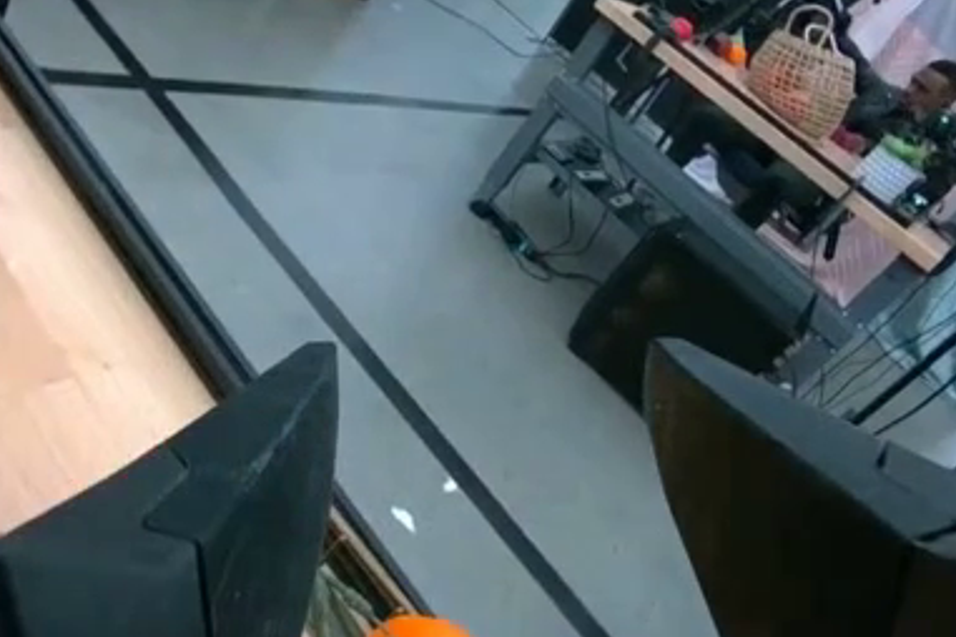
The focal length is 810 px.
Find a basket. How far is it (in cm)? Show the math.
Location: (801, 73)
Edges: (770, 34), (848, 104)
Apparent span = √((848 - 770)² + (104 - 34)²) = 105 px
Actual span ≈ 30.5 cm
Depth = focal length × actual span / apparent span = 810 × 30.5 / 105 = 235.3 cm
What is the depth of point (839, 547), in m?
0.065
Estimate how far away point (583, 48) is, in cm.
266.2
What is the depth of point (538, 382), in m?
2.230
